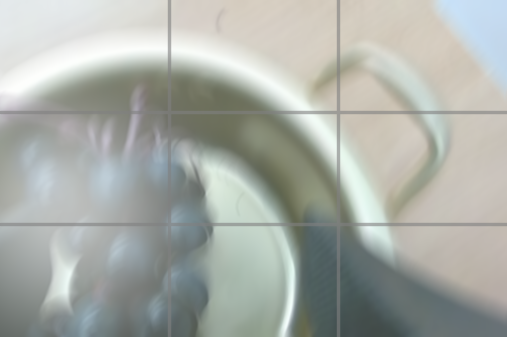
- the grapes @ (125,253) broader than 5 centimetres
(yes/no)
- no
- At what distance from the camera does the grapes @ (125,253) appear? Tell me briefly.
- Depth: 15.0 centimetres.
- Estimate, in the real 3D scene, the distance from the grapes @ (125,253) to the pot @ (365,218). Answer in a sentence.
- It comes to 7.9 centimetres.
